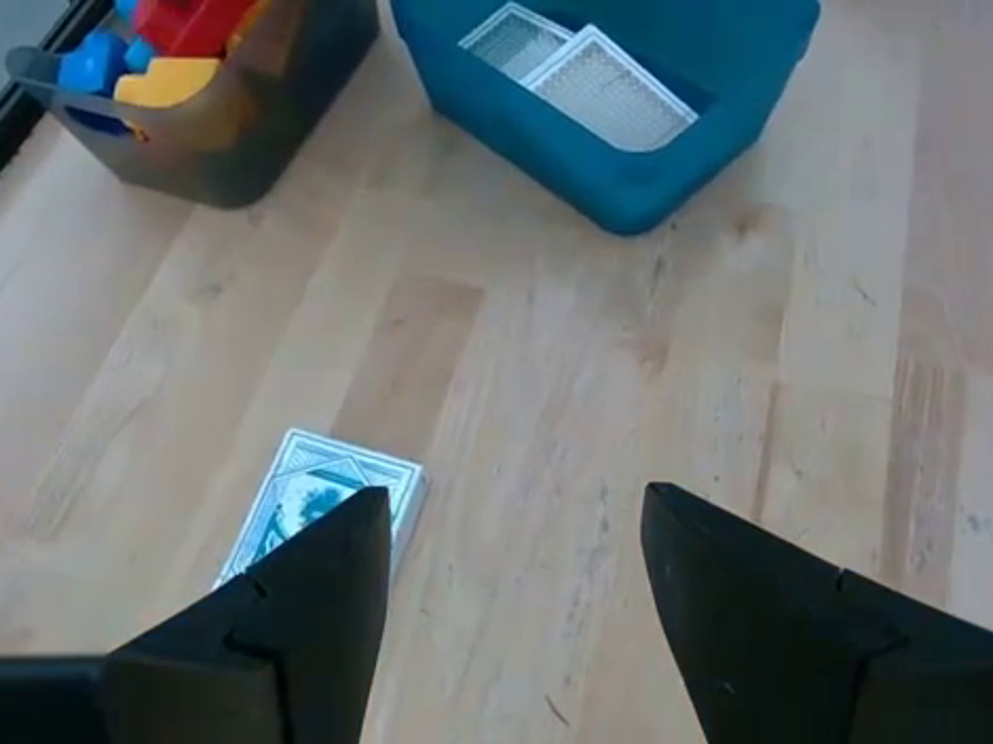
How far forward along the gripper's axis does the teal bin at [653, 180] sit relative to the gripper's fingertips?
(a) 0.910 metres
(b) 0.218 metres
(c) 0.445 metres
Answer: (b) 0.218 metres
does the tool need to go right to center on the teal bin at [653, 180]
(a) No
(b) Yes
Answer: (b) Yes
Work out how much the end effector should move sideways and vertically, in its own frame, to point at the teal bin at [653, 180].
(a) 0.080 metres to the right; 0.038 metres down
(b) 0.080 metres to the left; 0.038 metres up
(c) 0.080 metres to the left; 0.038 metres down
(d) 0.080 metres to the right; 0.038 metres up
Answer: (d) 0.080 metres to the right; 0.038 metres up
